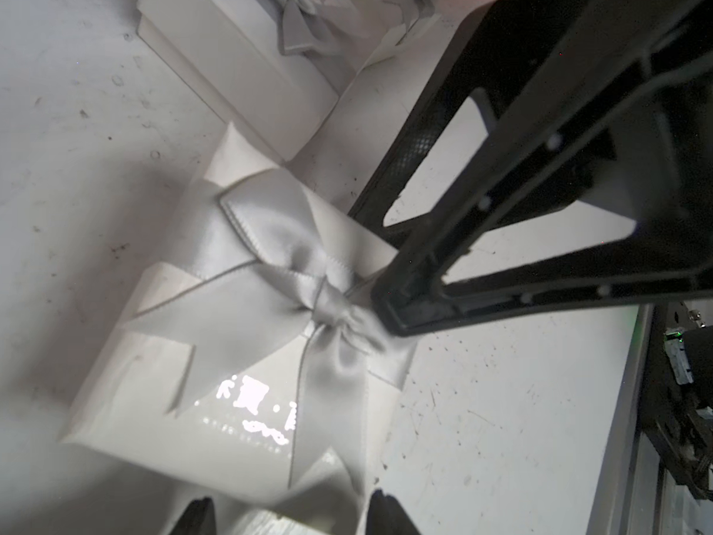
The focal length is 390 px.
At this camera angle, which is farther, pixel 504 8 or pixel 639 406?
pixel 639 406

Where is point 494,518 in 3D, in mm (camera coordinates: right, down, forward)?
(60, 105, 184)

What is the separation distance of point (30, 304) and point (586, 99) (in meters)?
0.13

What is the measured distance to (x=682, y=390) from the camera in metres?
0.36

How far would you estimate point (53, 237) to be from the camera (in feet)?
0.33

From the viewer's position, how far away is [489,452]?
0.20 meters

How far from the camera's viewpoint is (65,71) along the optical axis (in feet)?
0.40

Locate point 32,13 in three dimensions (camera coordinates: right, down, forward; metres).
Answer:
(-0.109, -0.080, 0.121)

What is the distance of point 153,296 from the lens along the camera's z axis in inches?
2.96

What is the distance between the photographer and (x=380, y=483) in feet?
0.49

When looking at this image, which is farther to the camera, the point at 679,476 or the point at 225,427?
the point at 679,476

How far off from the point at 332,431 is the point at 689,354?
0.38 meters

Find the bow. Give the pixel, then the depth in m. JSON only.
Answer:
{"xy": [277, 248], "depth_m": 0.089}

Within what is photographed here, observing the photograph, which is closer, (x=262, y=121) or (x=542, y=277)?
(x=542, y=277)

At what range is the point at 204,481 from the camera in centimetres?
7.8

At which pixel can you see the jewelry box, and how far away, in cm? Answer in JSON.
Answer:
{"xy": [130, 395], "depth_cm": 7.0}

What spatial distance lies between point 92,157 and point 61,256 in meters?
0.04

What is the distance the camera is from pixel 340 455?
0.307ft

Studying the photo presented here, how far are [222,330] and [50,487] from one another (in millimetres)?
59
